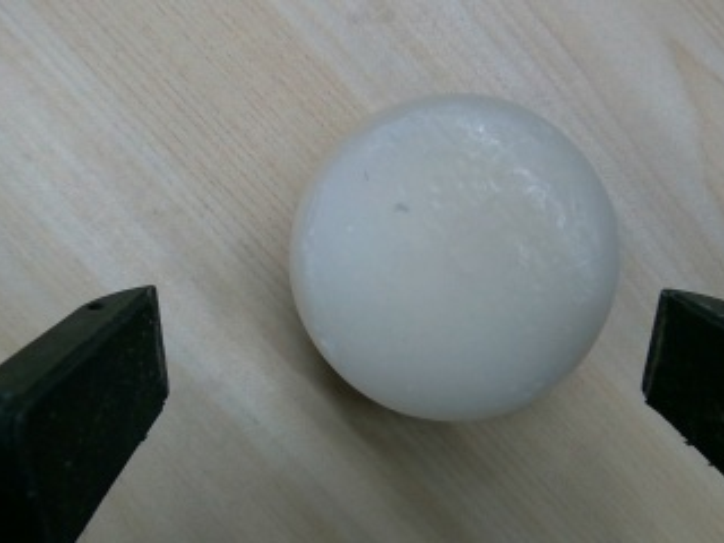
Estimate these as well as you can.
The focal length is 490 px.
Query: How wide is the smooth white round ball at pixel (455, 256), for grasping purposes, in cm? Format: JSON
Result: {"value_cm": 6.4}
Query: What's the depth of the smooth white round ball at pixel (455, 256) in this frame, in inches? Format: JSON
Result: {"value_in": 3.6}
